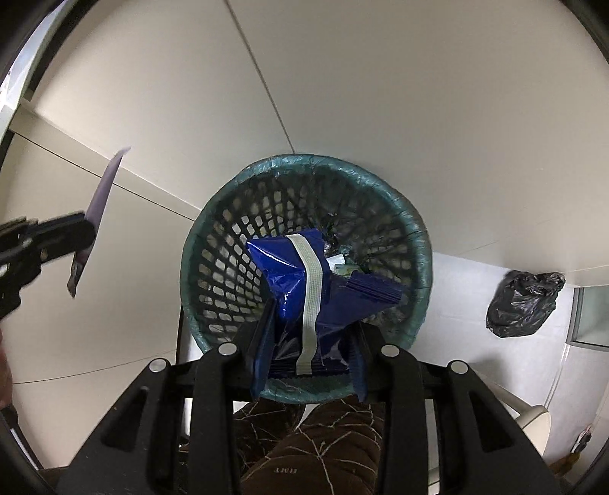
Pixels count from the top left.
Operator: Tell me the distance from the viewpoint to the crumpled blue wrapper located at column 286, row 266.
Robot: 11.1 centimetres.
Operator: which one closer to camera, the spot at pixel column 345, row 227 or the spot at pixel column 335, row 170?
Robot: The spot at pixel column 335, row 170.
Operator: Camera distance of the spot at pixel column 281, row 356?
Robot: 10.5 centimetres.
